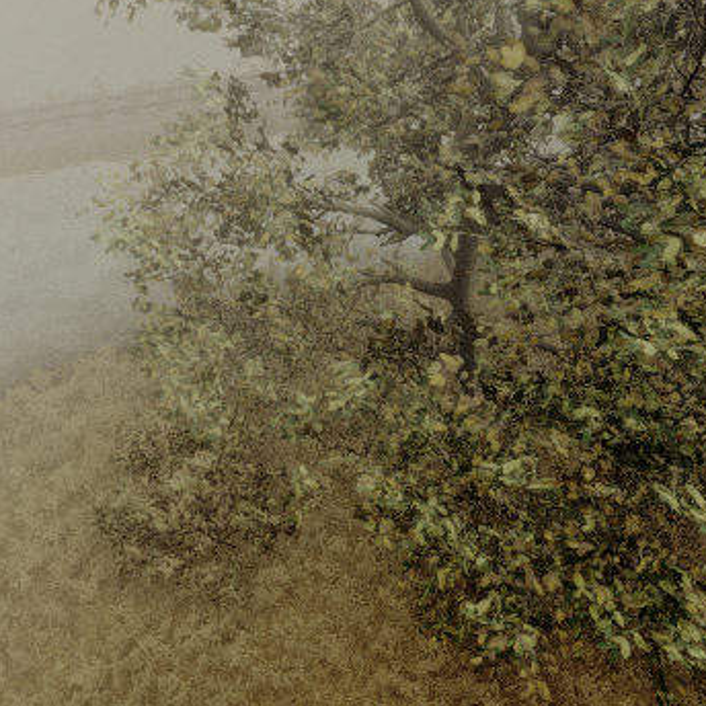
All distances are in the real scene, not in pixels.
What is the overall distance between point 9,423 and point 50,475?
6.51 ft

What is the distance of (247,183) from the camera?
8844 mm

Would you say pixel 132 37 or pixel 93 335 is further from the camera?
pixel 132 37

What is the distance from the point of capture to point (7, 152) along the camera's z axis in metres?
24.5

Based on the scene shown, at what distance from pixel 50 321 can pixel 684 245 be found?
1617cm

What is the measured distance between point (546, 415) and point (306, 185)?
178 inches

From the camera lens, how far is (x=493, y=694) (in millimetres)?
10092

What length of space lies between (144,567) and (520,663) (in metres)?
6.19

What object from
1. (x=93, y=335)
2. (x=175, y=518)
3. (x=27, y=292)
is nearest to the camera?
(x=175, y=518)

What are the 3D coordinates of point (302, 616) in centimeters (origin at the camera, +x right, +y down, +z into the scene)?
(-91, 436, 1106)

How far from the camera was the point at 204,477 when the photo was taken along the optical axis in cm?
1063

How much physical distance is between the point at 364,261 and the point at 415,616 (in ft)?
34.0

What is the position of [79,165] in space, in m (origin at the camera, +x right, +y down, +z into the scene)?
(-10.88, -7.44, 24.54)

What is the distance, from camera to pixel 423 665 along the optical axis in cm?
1012

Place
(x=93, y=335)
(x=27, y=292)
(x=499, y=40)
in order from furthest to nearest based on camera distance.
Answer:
(x=27, y=292) → (x=93, y=335) → (x=499, y=40)

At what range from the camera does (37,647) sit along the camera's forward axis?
10.3 meters

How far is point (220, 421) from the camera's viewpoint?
949cm

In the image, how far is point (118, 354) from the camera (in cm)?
1608

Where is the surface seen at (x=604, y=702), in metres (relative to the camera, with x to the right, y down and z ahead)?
(3.38, 4.81, 9.75)

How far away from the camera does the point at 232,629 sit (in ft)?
34.8

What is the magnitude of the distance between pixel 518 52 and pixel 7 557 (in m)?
12.1

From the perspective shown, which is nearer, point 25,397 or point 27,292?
point 25,397

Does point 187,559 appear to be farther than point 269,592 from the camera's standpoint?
No
